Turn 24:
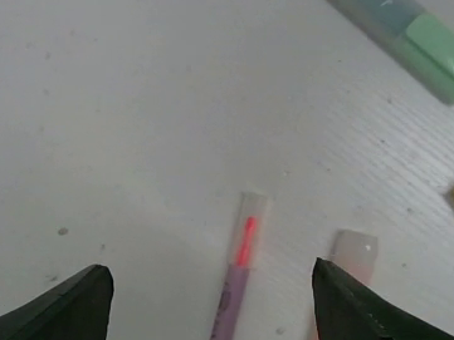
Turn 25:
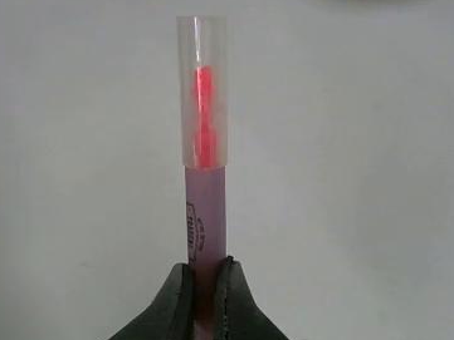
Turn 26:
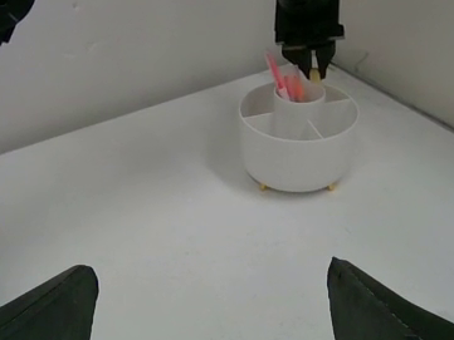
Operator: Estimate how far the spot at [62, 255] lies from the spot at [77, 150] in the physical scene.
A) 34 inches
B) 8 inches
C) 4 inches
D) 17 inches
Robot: B
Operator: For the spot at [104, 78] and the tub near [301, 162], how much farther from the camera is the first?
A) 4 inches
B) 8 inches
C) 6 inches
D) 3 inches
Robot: B
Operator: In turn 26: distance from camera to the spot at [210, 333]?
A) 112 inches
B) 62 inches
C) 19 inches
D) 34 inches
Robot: C
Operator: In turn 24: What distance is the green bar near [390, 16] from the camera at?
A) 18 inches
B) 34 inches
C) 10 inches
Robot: C
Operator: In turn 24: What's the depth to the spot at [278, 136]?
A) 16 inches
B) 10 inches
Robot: B
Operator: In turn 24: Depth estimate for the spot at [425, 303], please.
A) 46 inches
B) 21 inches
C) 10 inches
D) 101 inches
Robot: C
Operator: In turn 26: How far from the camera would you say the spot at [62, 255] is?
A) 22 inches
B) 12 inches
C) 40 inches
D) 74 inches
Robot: A
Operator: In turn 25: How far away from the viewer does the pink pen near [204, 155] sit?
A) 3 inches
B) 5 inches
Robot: B
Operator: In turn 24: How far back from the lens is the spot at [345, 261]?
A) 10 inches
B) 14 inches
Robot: A
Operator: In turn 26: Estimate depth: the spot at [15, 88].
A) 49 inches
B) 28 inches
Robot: B
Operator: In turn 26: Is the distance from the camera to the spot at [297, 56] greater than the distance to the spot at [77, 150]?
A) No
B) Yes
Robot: A
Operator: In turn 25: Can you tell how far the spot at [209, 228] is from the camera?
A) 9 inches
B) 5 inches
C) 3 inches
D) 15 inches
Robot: B
